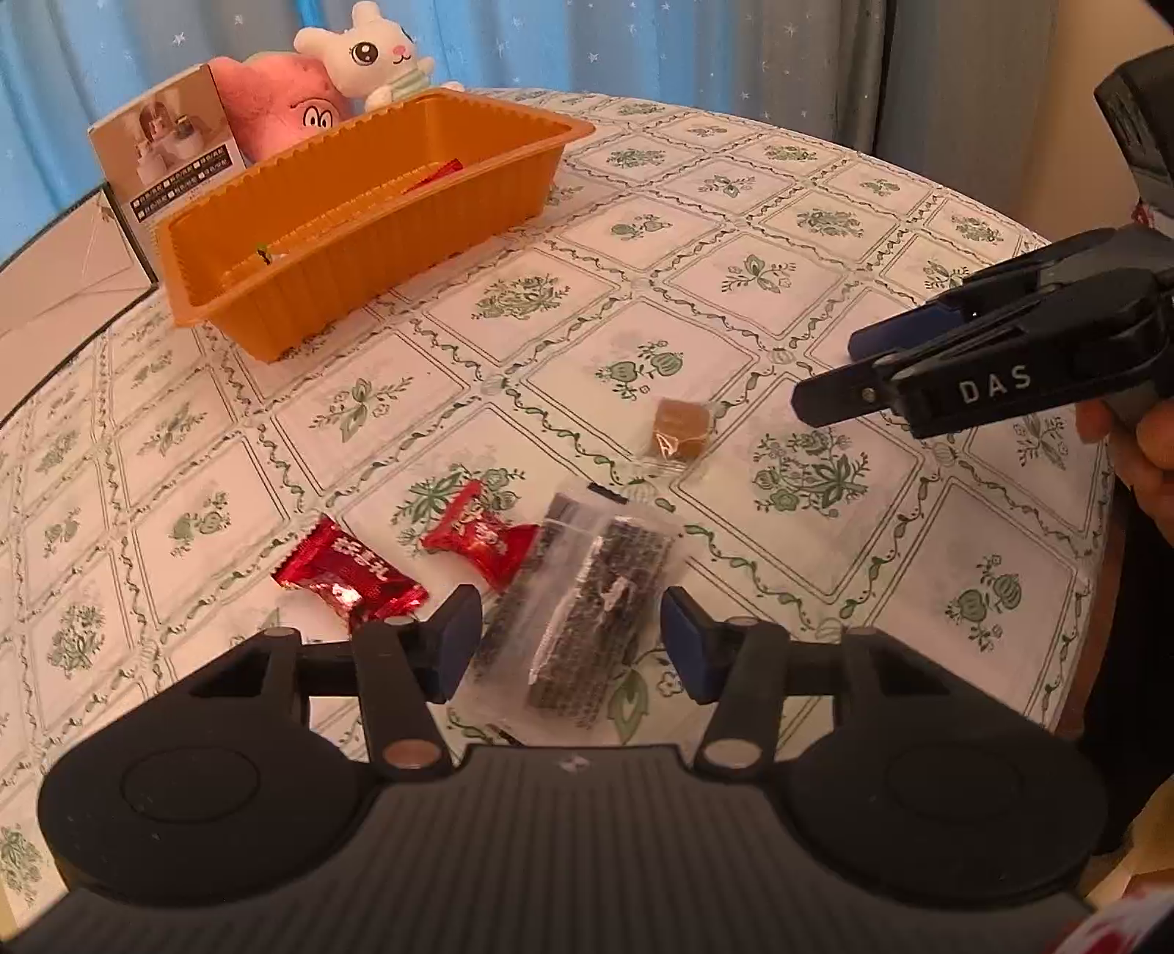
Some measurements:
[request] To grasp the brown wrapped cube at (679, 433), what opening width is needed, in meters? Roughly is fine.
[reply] 0.02 m.
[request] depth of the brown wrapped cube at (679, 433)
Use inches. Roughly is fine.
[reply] 8 in.
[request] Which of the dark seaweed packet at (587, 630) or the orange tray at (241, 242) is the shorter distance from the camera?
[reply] The dark seaweed packet.
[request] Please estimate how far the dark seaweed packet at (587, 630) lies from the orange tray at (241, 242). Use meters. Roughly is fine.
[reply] 0.40 m.
